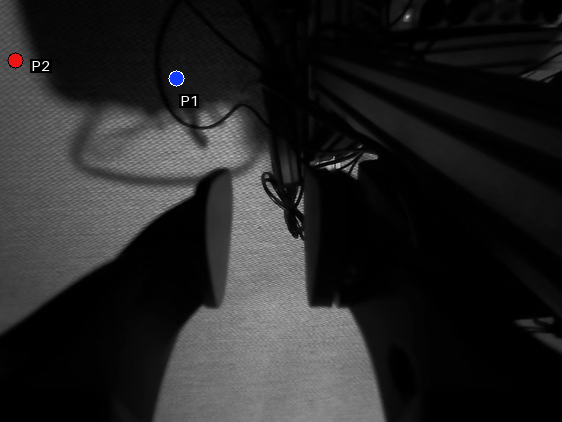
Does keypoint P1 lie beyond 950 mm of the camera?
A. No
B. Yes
A.
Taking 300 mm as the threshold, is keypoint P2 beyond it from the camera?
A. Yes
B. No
A.
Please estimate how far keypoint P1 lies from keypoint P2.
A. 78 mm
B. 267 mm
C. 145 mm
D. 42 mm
B.
